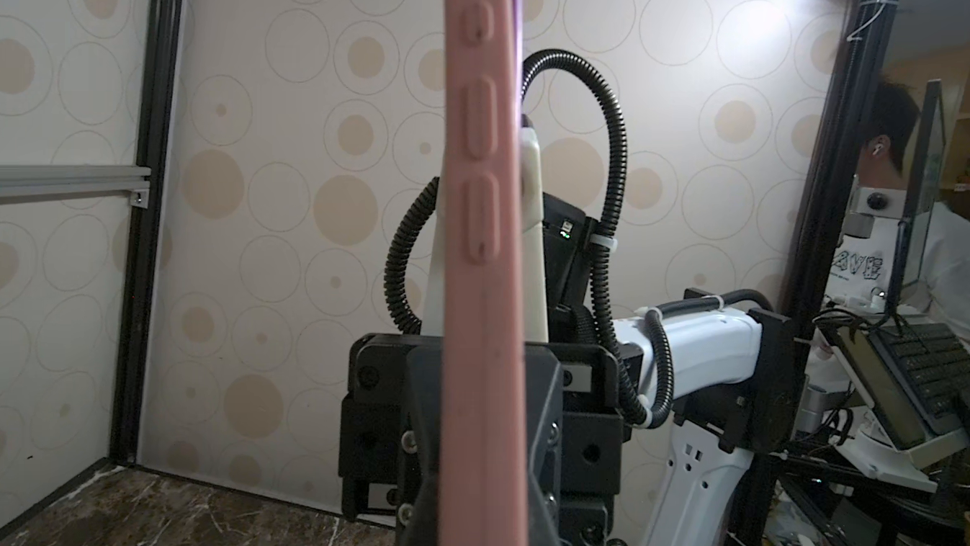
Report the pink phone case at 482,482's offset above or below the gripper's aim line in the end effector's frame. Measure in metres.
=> 0.034 meters up
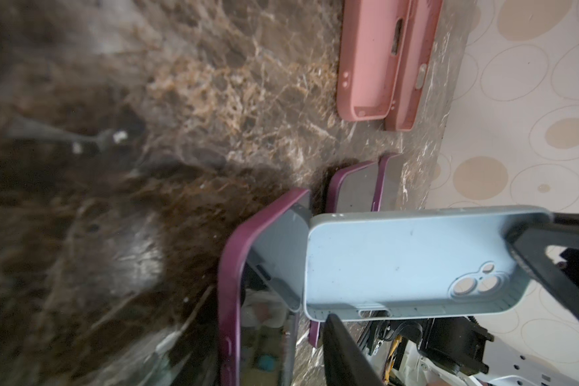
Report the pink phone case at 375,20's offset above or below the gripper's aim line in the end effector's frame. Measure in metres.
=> 0.119 meters up
